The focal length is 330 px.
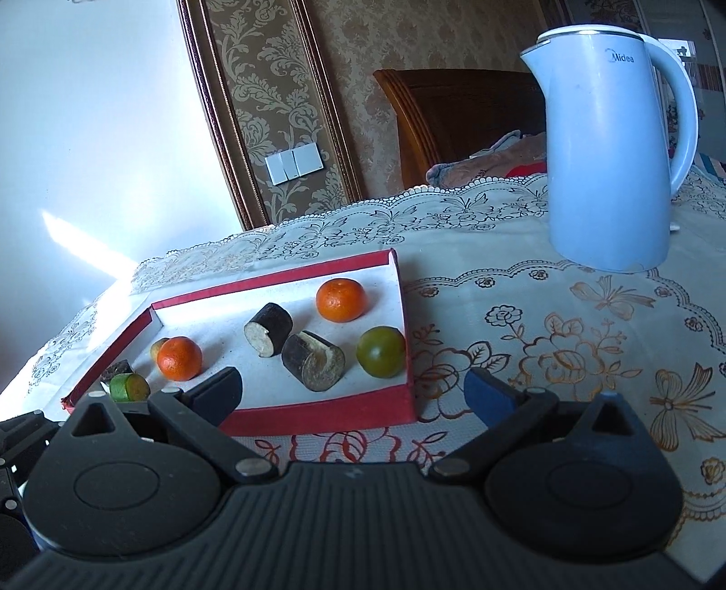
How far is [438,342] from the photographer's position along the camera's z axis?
0.797 ft

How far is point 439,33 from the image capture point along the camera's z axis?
3.946 feet

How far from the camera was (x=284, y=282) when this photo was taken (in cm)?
35.5

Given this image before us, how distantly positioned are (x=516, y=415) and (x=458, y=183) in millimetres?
1052

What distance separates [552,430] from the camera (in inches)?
2.94

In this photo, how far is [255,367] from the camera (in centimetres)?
27.1

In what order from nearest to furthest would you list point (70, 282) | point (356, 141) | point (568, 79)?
point (568, 79), point (70, 282), point (356, 141)

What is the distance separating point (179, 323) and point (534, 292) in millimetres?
396

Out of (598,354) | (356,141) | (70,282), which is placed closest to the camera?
(598,354)

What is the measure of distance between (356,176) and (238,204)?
44.7cm

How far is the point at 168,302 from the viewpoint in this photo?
1.249 ft

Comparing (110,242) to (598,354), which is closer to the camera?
(598,354)

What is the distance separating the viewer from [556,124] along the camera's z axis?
0.834 feet

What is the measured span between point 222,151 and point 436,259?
2.437 ft

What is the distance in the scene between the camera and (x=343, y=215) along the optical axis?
1.944 feet

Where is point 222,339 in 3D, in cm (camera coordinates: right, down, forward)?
(-13.3, 5.3, 32.7)

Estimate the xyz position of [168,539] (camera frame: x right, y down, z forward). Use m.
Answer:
(-0.027, 0.037, 0.034)

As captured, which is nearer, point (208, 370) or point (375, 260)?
point (208, 370)

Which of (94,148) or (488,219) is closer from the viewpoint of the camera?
(488,219)

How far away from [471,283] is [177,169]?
874mm

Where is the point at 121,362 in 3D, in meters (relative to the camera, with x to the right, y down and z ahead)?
(-0.242, 0.079, 0.290)

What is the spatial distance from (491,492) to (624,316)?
237 mm

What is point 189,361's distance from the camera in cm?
27.0
